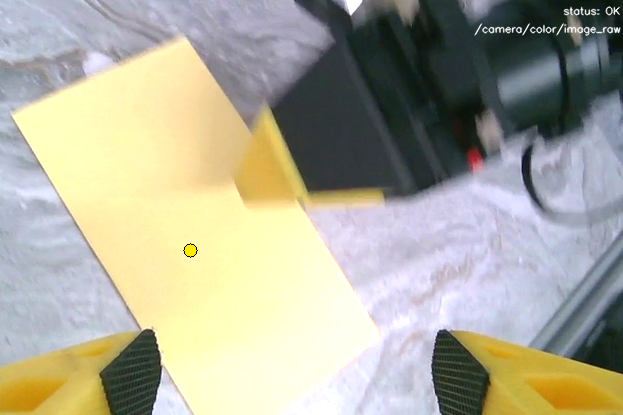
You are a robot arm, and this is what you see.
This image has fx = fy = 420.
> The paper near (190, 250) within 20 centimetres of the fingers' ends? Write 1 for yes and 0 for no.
1
